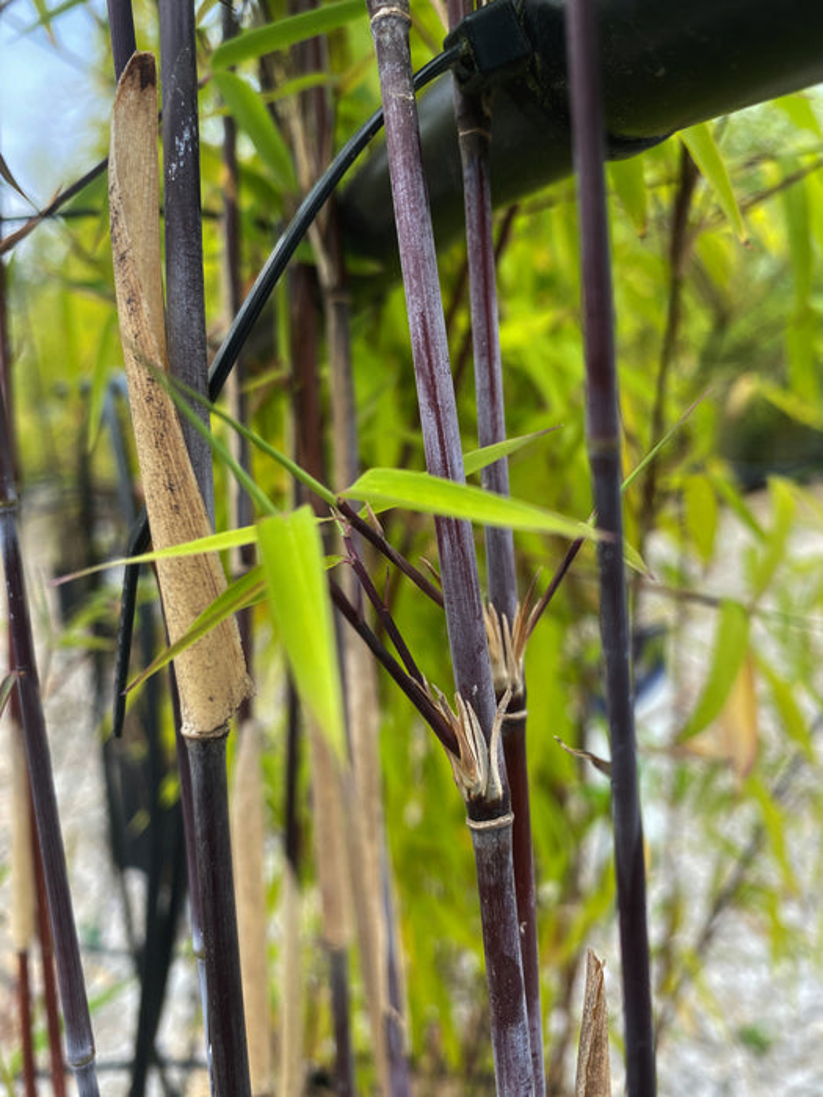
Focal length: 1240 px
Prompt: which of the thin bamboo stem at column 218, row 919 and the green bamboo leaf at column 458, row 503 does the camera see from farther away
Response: thin bamboo stem

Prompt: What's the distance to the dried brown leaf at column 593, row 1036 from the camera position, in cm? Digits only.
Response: 31.8

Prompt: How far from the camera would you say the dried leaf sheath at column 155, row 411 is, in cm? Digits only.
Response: 29.1

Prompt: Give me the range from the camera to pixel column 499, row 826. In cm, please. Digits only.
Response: 29.5

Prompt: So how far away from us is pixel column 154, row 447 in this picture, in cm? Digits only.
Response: 29.0

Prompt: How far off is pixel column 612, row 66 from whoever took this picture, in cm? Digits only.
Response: 29.6

